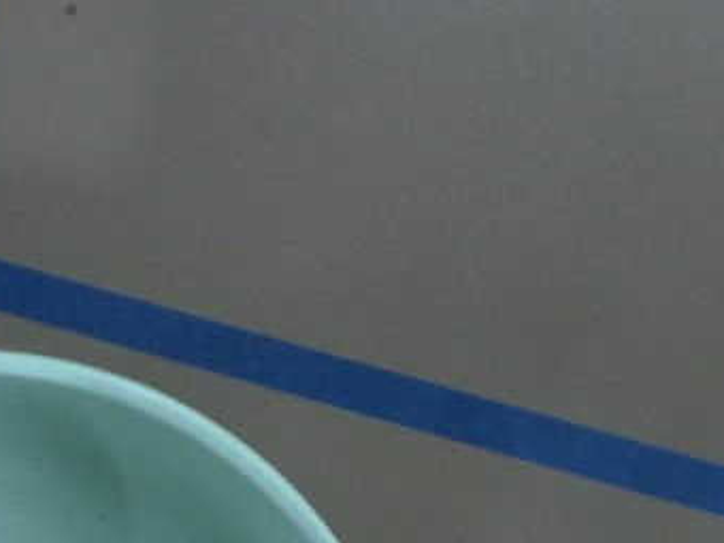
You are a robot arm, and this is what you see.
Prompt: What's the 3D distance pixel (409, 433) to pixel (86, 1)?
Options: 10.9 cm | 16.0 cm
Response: 10.9 cm

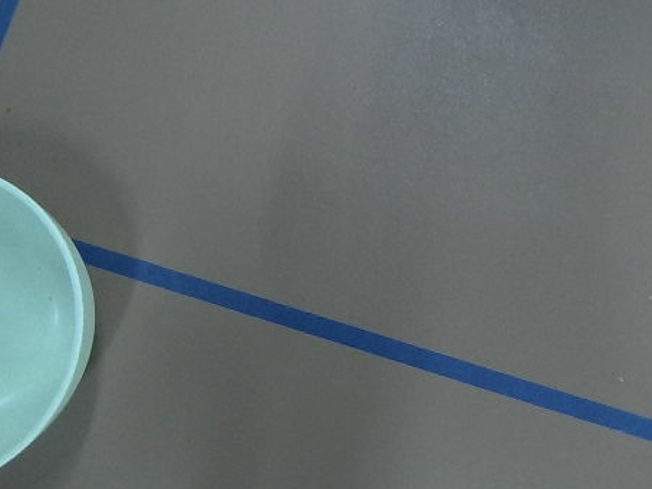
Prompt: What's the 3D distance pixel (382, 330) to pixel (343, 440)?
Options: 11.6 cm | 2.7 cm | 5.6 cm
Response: 5.6 cm

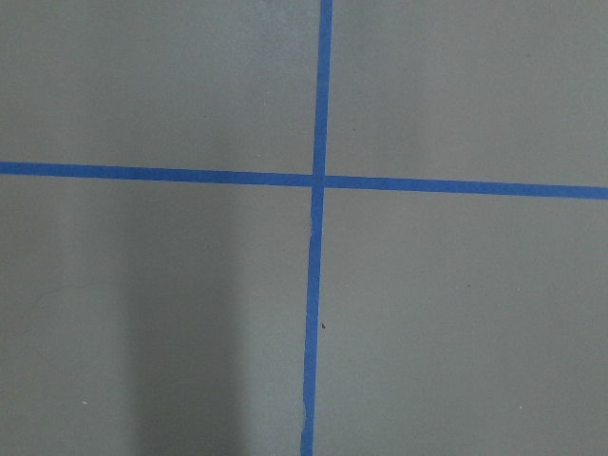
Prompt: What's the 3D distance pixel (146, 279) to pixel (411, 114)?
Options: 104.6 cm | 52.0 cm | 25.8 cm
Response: 25.8 cm

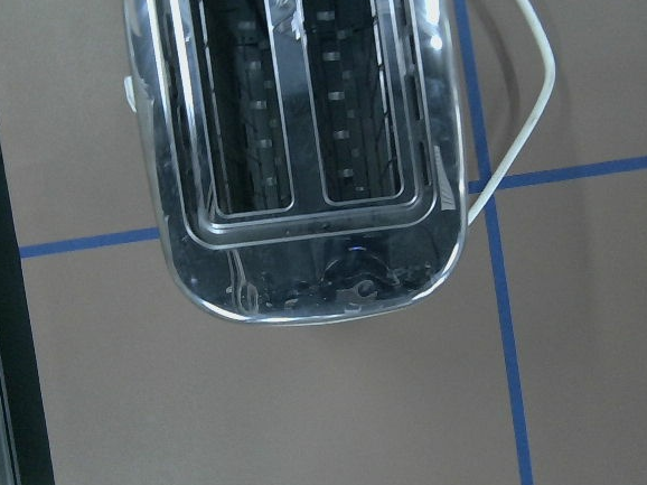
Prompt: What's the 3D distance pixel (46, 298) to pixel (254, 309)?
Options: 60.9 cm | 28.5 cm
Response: 28.5 cm

